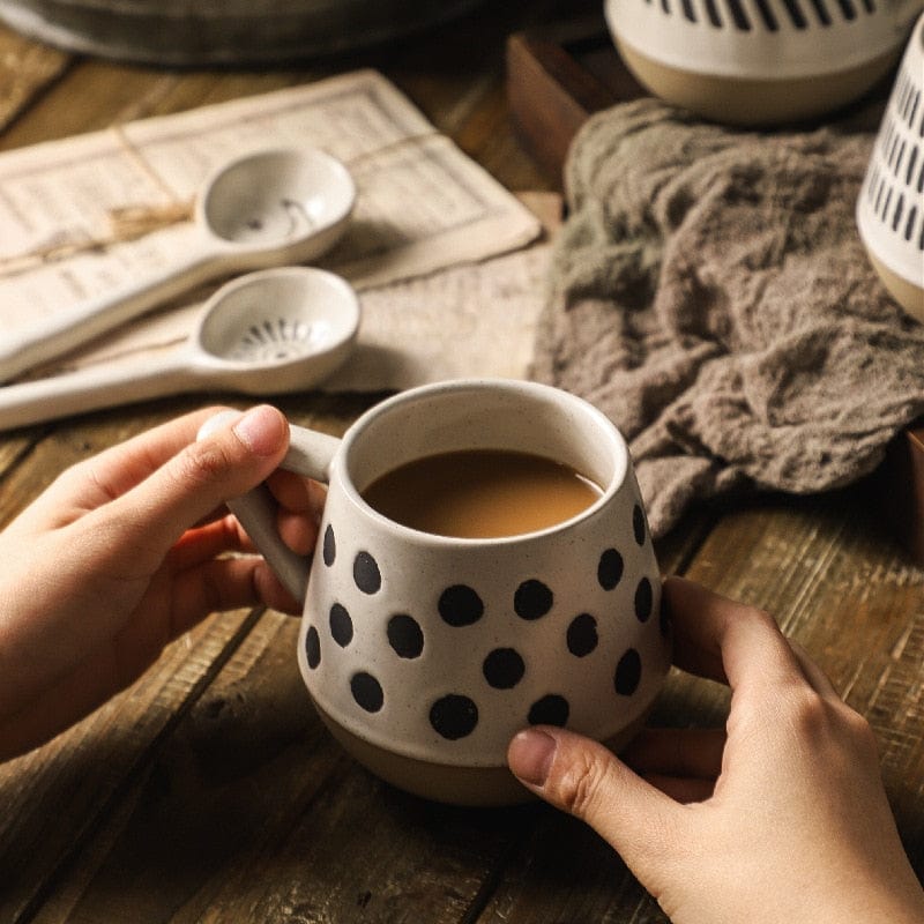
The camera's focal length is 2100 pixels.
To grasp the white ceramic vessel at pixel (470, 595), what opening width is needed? 9.5 cm.
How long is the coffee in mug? 6.7 cm.
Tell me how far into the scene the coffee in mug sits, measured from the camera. 59.2 cm.
